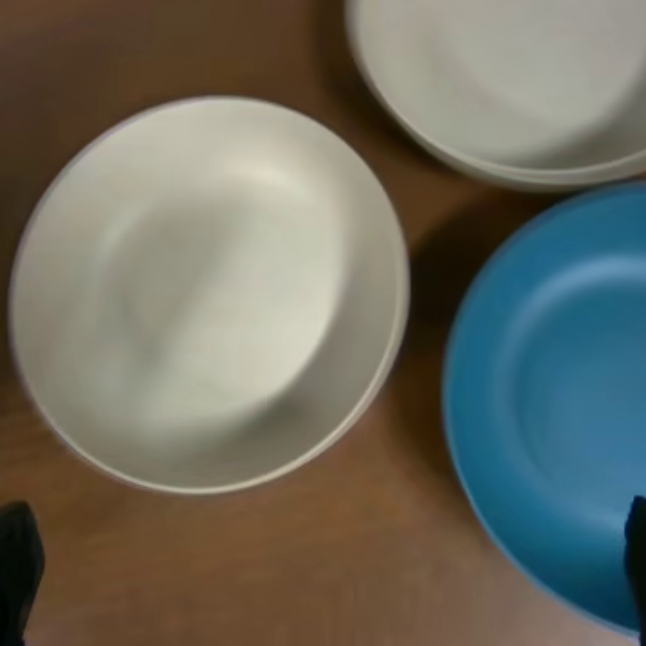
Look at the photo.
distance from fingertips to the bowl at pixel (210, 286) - 0.259 meters
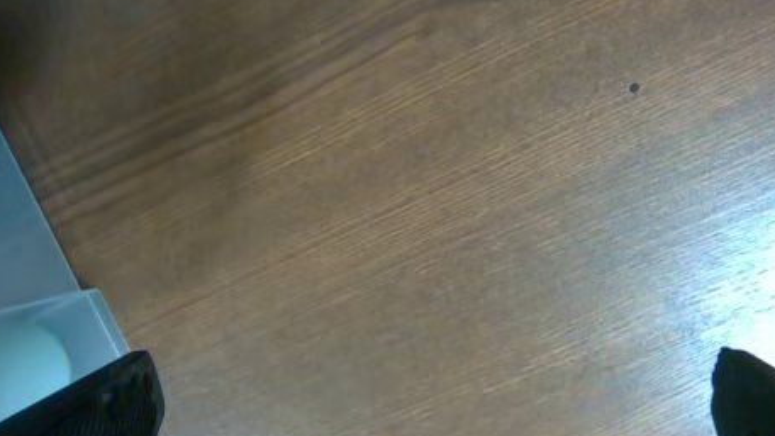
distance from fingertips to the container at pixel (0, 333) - 0.259 meters
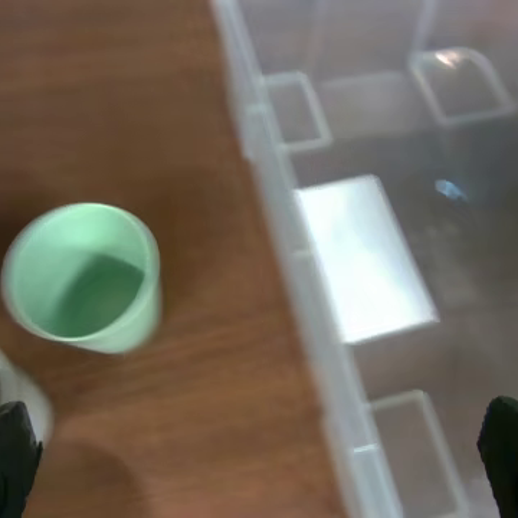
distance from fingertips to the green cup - 0.244 meters
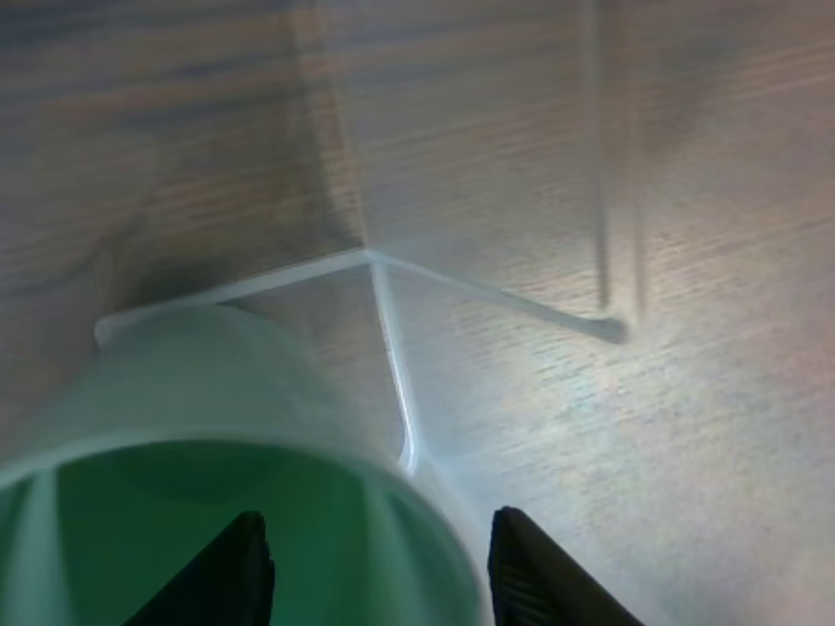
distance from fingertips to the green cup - 0.081 meters
